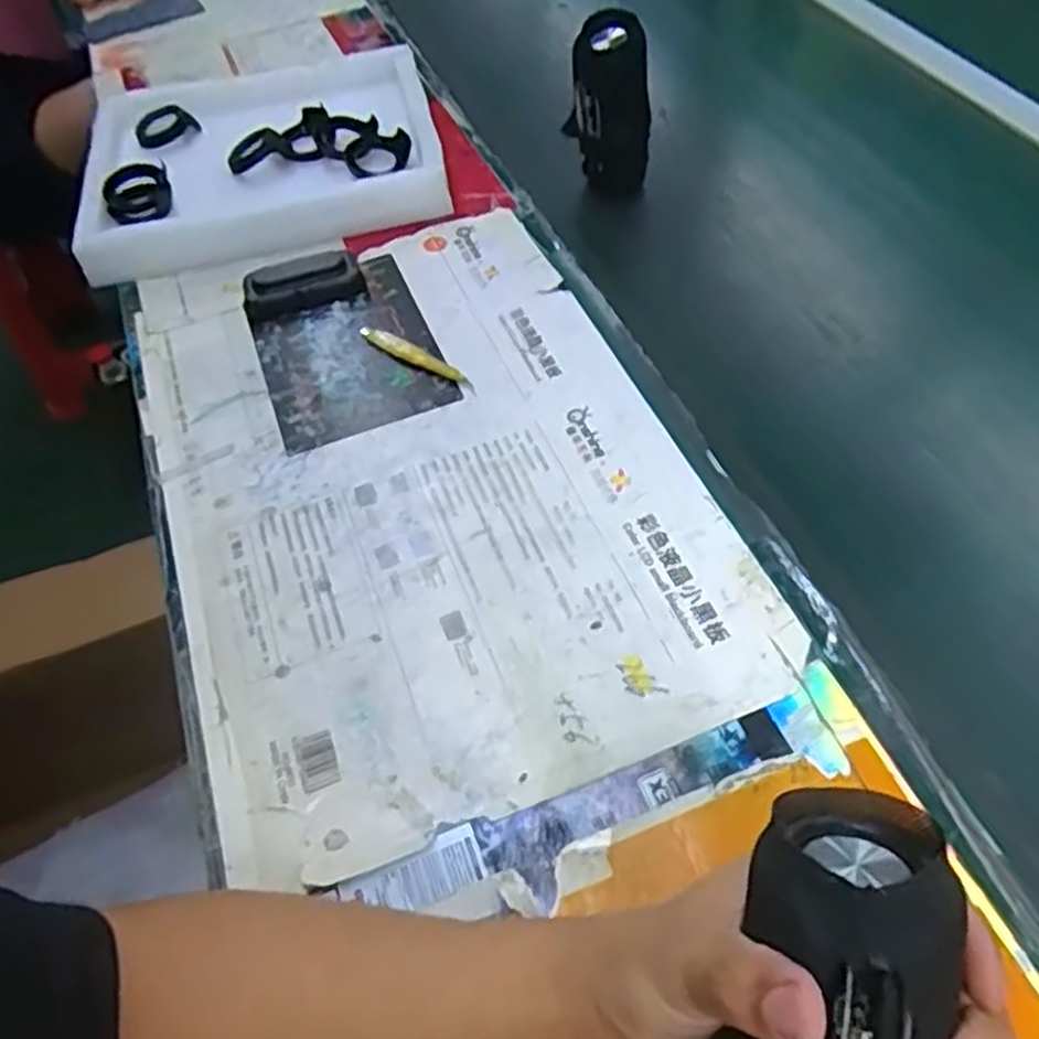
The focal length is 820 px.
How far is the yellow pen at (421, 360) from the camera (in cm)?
67.8
